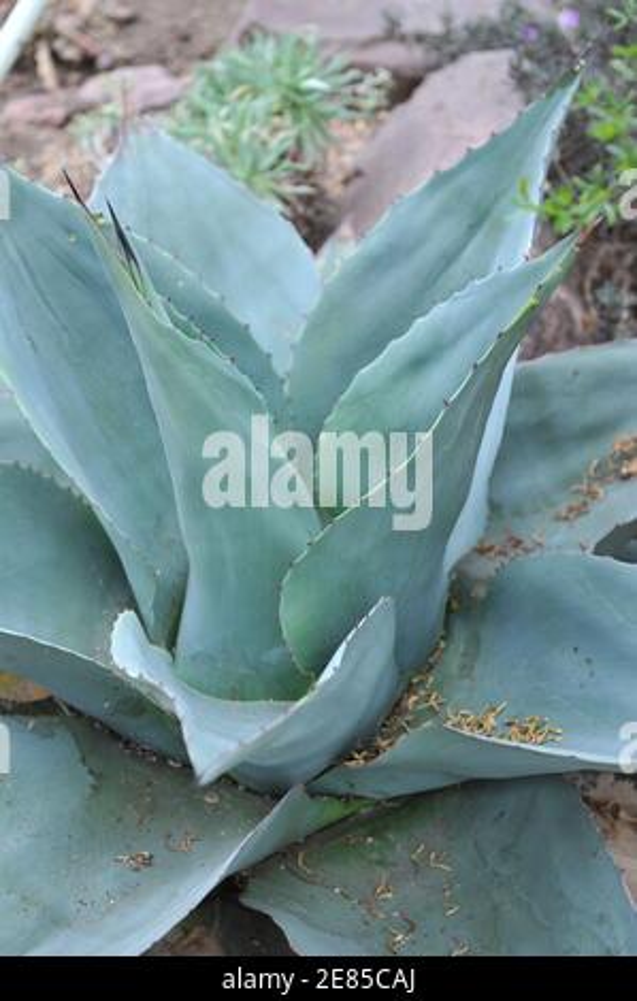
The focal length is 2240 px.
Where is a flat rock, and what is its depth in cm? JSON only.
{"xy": [431, 133], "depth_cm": 266.4}
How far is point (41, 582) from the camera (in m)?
1.84
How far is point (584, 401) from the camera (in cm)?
196.0
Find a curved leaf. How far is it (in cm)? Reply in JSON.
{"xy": [229, 531], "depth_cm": 170.2}
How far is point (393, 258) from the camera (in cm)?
191.8
